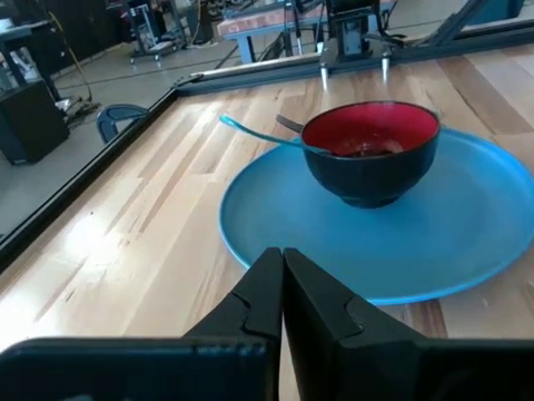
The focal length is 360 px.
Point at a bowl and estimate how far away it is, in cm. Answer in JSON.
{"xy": [368, 179], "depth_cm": 26.3}
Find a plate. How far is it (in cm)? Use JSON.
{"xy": [411, 251], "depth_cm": 25.8}
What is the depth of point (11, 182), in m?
2.529
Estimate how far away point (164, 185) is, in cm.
43.5
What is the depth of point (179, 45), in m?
4.172
